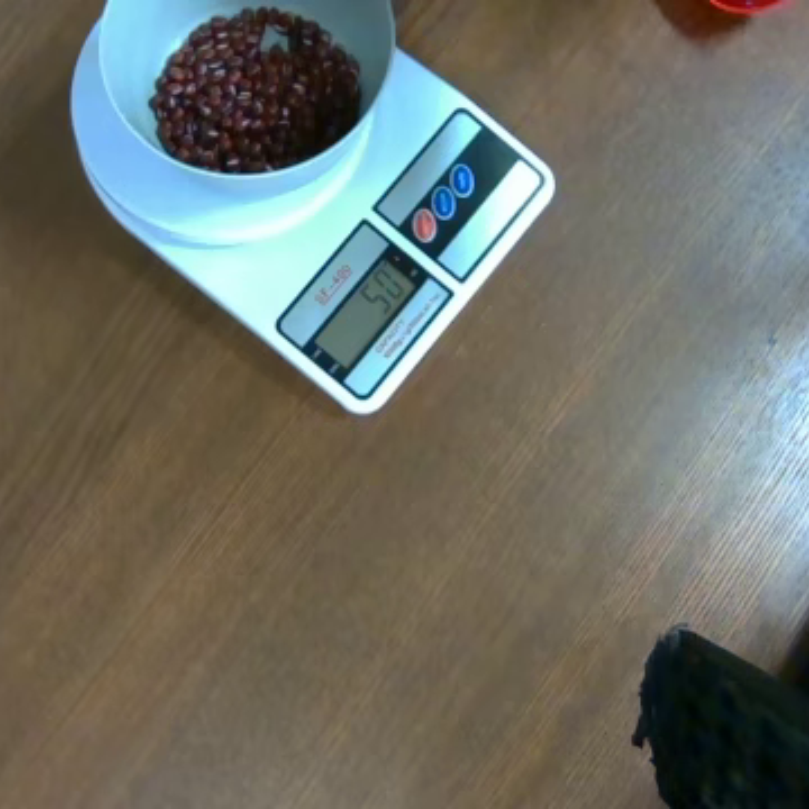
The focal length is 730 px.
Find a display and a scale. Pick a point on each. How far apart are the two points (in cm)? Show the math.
Display: at (371, 306), depth ≈ 34.3 cm
Scale: at (347, 266), depth ≈ 34.3 cm
Difference in the image plane ≈ 2.2 cm
Depth difference = 34.3 - 34.3 = 0.0 cm
Straight-line distance = √(difference in the image plane² + depth difference²) = √(2.2² + 0.0²) = 2.2 cm
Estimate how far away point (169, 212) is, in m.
0.330
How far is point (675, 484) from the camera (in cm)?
34.4
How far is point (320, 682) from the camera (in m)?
0.336
